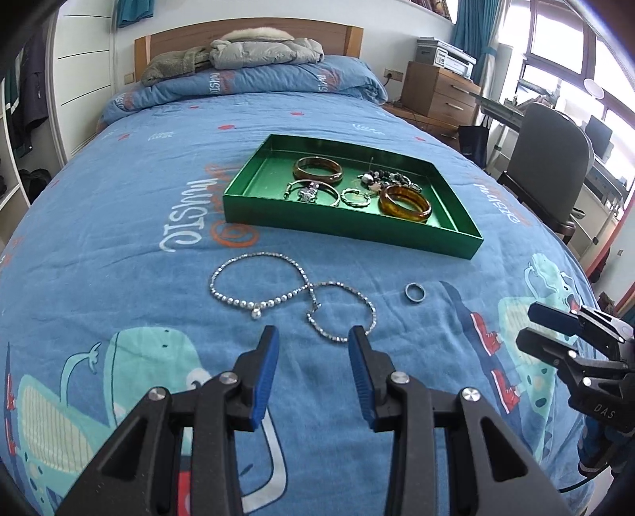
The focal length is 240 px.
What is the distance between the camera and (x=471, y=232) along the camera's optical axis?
0.261 meters

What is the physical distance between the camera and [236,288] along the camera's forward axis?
0.661ft

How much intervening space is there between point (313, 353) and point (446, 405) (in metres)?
0.120

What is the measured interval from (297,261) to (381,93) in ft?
4.610

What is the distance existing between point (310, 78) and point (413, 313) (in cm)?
126.8

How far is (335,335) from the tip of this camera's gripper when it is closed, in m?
0.059

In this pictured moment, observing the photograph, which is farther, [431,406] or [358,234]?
[358,234]

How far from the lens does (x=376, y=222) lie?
0.238 m

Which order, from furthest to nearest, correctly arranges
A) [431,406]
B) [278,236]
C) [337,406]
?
[278,236] → [337,406] → [431,406]

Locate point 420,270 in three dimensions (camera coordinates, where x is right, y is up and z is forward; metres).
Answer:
(0.109, -0.003, 0.235)

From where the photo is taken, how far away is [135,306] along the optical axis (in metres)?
0.174

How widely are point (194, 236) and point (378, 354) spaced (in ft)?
0.714

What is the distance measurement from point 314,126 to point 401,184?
322 millimetres

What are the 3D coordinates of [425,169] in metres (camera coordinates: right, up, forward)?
(0.205, 0.181, 0.390)

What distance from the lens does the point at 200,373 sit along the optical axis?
15.2cm

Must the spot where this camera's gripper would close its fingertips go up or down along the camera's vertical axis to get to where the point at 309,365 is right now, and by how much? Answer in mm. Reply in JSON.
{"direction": "down", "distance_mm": 37}

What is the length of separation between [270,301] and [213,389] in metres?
0.126

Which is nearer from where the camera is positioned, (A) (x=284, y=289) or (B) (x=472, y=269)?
(A) (x=284, y=289)

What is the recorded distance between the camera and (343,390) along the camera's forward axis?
0.159 metres

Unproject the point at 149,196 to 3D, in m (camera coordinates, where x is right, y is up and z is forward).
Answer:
(-0.235, 0.101, 0.280)

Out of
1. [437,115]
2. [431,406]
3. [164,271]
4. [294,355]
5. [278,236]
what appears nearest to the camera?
[431,406]

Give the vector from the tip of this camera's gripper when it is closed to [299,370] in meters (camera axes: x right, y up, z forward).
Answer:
(-0.011, -0.040, 0.035)

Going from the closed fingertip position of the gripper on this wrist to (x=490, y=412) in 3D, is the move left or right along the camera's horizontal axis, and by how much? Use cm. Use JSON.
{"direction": "right", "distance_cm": 5.8}

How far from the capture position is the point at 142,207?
0.263m

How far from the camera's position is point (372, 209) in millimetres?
299

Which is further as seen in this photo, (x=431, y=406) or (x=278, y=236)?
(x=278, y=236)

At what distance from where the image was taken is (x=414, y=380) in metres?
0.075
